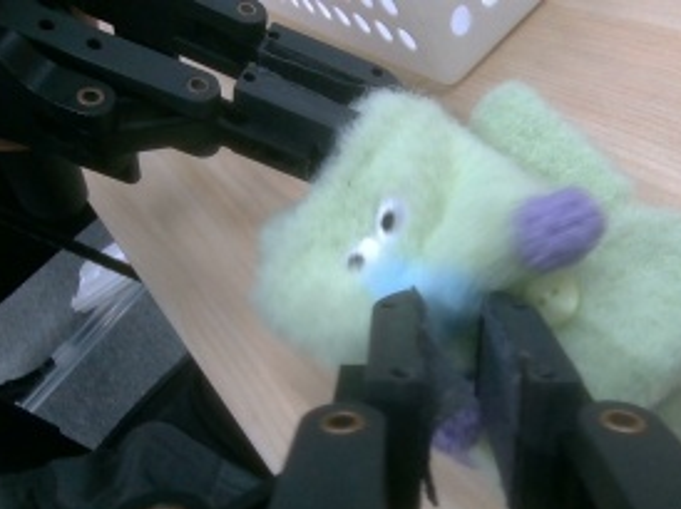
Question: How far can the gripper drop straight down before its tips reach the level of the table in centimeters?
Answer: 4.0cm

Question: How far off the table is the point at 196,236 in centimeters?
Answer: 0.0cm

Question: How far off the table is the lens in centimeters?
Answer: 13.5cm

